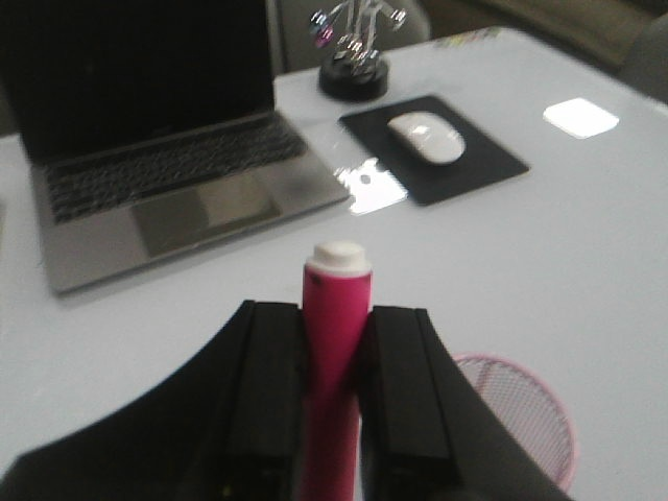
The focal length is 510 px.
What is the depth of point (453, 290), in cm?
47.8
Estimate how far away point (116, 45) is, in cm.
56.2
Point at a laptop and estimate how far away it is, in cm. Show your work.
Position in the image: (161, 148)
Edge pixels: (25, 149), (270, 68)
Size in pixels = √((270 − 25)² + (149 − 68)²) = 258 px
Actual size ≈ 30.1 cm
Distance = focal length × actual size / size in pixels = 510 × 30.1 / 258 = 59.5 cm
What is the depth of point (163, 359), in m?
0.41
